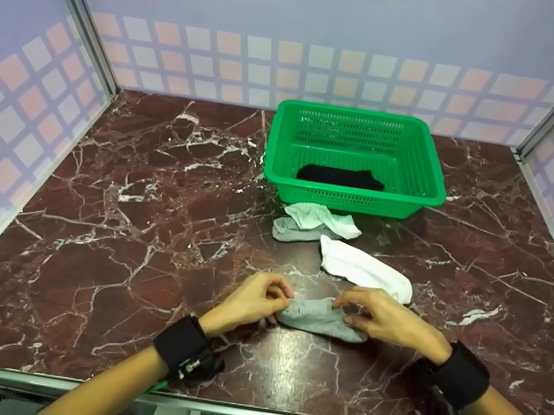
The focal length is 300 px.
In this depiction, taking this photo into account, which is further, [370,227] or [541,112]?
[541,112]

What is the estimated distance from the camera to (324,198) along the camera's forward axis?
1.997ft

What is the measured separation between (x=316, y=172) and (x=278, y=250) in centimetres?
20.1

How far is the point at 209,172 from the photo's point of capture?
0.707 metres

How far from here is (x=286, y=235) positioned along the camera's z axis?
59.6 centimetres

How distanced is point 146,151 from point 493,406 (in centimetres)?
78.6

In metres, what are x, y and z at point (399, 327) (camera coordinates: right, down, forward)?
(0.172, 0.168, 0.413)

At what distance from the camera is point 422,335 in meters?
0.399

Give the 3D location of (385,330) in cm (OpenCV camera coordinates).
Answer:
(15.5, 17.5, 42.1)

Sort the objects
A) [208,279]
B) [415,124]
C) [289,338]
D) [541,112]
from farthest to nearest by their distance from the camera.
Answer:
[541,112]
[415,124]
[208,279]
[289,338]

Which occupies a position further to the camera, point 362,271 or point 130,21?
point 130,21

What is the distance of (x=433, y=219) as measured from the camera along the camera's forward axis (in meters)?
0.657

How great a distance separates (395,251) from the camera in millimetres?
603

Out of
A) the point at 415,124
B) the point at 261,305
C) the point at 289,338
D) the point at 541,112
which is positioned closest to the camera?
the point at 261,305

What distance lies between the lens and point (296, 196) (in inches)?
24.42

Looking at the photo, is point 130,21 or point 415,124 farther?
point 130,21

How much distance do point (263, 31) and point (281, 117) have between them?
0.239m

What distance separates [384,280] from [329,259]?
0.107 m

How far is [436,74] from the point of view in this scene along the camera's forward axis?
74.8 centimetres

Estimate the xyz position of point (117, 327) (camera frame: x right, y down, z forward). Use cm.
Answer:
(-25.2, 19.0, 48.6)

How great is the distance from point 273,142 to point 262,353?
15.52 inches

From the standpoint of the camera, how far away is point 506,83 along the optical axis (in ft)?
2.396

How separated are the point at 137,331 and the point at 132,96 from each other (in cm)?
65.3
